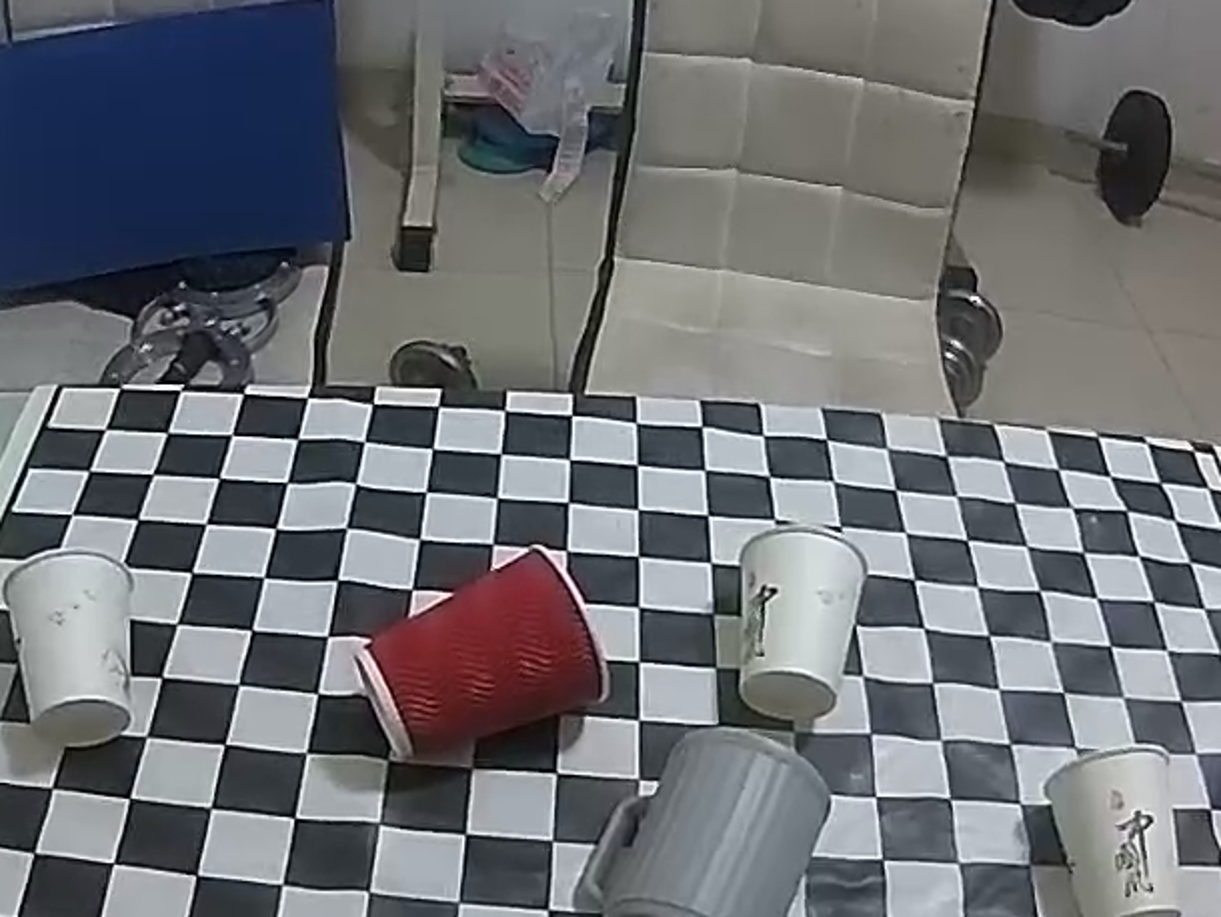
To bring the red ribbed paper cup to the grey mug, is the motion to the right or to the left in the image?
right

Take the red ribbed paper cup as the reference point: in the frame, is the grey mug up or down from it?
down

Is the red ribbed paper cup too wide for gripper fingers that max out at 4.4 cm? Reply YES or NO.
YES

